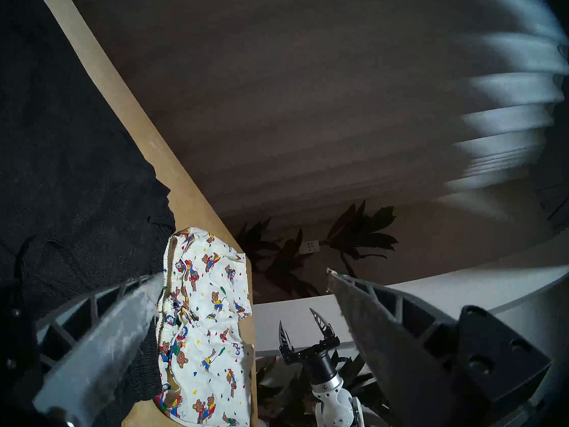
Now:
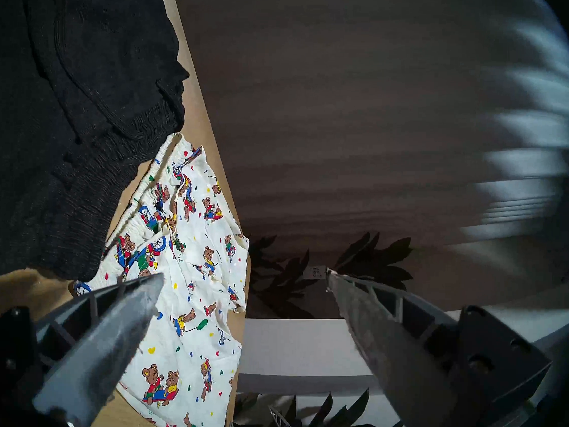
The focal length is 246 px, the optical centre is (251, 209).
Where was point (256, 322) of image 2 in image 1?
[263, 307]
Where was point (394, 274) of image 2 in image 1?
[382, 239]
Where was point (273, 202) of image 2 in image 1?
[263, 190]
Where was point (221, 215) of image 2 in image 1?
[218, 258]
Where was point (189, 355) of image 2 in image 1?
[217, 376]
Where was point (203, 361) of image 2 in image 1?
[227, 372]
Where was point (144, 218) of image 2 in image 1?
[169, 323]
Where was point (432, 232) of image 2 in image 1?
[416, 191]
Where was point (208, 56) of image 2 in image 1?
[173, 74]
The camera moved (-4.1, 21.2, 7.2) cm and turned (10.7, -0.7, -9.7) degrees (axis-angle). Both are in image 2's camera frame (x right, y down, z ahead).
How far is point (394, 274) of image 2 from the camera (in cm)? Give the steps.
Same point in image 1: (382, 239)
Lens distortion: too large to triangulate
Depth ~ 122.6 cm
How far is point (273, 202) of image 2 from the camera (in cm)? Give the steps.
Same point in image 1: (263, 190)
Lens distortion: small
Corrected for the turn = (263, 190) rotated by (-10.7, 0.7, 9.7) degrees = (265, 238)
Disparity in y = 238 - 202 = 36 px
Pixels from centre = 238 - 209 = 29 px
Depth = (focal length * move down - pixels from centre * move ahead) / disparity = (246 * 21.2 - 29 * 7.2) / 36 = (5215.2 - 208.8) / 36 = 5006.4 / 36 = 139.1 cm
